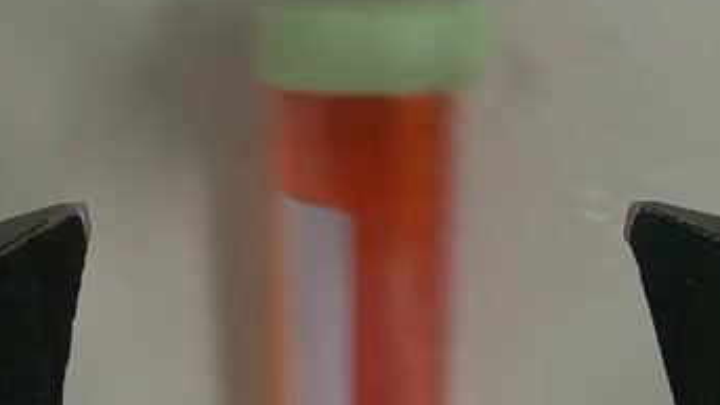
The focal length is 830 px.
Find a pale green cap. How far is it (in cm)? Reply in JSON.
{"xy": [322, 43], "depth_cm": 11.6}
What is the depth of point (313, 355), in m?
0.133
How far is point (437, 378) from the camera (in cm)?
13.3
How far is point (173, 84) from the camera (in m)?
0.135
